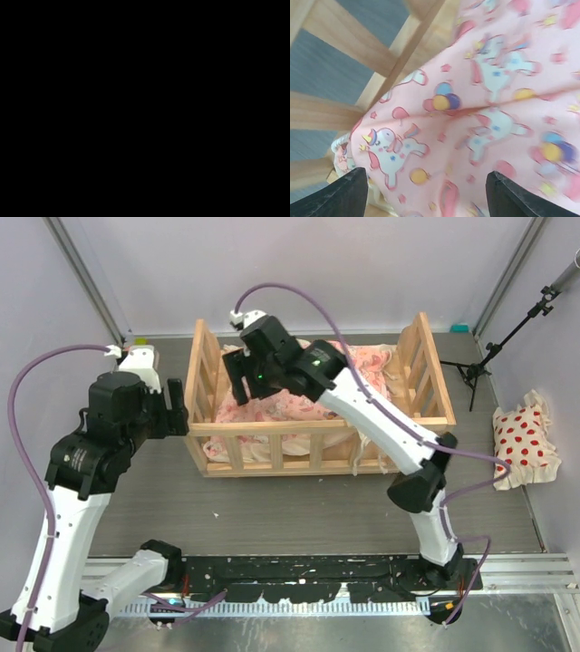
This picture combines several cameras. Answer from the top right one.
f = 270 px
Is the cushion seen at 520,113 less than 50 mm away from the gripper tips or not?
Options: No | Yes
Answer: No
